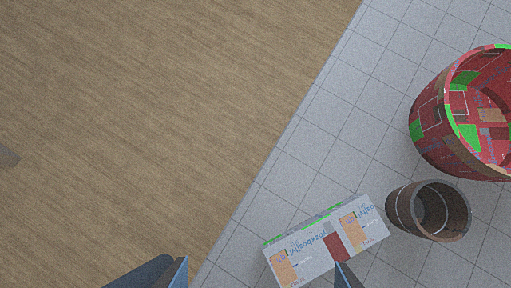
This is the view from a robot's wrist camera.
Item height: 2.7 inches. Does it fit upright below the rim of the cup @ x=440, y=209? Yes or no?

No.

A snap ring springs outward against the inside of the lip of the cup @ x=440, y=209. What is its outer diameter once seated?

1.7 inches.

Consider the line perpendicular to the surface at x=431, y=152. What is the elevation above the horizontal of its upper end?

10 degrees.

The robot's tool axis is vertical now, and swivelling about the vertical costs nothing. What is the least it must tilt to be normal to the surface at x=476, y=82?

78 degrees.

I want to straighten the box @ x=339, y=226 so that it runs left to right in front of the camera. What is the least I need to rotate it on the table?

27 degrees.

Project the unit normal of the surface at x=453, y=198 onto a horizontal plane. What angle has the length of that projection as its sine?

89 degrees.

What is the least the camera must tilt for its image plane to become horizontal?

14 degrees.

